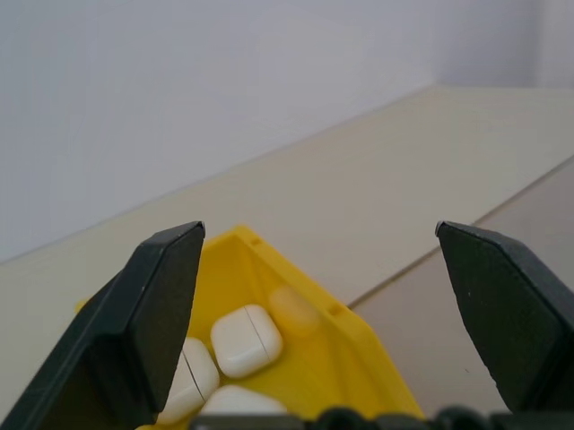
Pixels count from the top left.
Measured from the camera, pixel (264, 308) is 259 mm away.
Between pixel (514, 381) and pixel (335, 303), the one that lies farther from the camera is pixel (335, 303).
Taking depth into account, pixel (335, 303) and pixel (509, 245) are 97 mm apart.
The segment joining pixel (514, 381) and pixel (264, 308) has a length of 203 mm.
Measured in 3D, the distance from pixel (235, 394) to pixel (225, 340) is 35 mm.
